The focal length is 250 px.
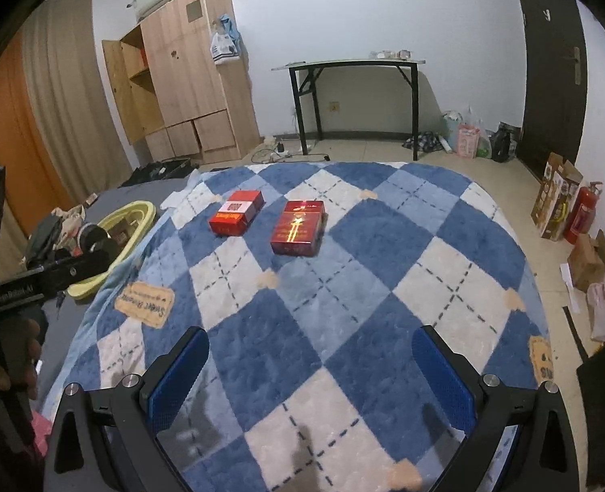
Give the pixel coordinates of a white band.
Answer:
(237, 208)

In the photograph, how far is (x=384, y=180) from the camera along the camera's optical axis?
401 millimetres

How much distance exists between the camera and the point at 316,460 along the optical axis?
0.473 feet

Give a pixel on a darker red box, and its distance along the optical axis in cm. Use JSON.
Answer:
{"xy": [297, 227], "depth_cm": 32.7}

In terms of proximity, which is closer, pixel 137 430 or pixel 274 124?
pixel 137 430

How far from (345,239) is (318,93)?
1970 mm

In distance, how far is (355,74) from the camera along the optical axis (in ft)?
5.300

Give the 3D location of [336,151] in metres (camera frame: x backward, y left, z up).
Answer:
(-1.795, -0.256, 0.723)

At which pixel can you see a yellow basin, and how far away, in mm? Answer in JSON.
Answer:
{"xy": [139, 212], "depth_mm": 497}

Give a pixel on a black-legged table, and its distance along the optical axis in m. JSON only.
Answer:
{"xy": [360, 63], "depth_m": 1.246}

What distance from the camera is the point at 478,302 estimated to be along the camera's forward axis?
0.682 feet

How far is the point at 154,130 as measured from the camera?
194.6cm

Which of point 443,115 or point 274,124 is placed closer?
point 443,115

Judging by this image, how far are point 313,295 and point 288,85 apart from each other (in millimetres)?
2133

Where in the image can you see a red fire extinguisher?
(583, 212)

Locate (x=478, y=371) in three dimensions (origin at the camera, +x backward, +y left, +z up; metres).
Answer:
(-0.161, -0.158, -0.111)

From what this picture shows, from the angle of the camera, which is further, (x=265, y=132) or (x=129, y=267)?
(x=265, y=132)

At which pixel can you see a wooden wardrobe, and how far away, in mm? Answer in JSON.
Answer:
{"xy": [178, 81], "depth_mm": 1559}

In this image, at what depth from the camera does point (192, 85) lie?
157.4cm

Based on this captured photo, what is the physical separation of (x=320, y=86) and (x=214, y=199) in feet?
5.948

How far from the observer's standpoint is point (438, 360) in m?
0.076

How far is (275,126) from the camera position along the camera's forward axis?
2.141m

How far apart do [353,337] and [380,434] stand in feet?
0.325
